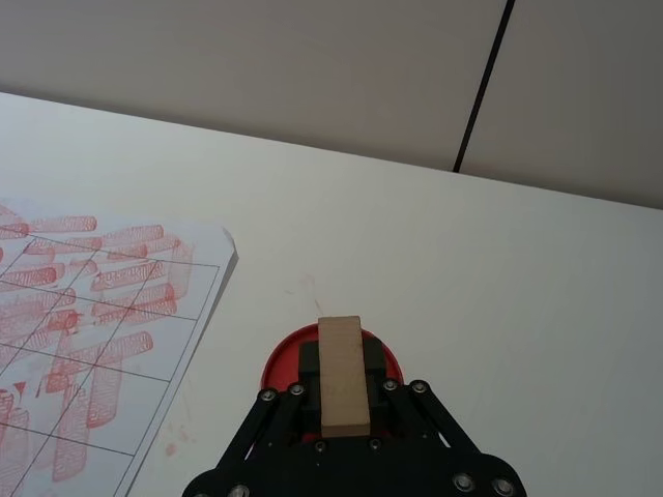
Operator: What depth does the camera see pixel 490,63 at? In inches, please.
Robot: 10.6 inches
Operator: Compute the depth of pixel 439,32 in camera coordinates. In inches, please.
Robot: 10.3 inches
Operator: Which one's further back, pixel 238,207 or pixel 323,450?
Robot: Pixel 238,207
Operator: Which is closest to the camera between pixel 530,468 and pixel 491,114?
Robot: Pixel 530,468
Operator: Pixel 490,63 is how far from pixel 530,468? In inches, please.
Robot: 9.4 inches
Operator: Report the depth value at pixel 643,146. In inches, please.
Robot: 11.1 inches
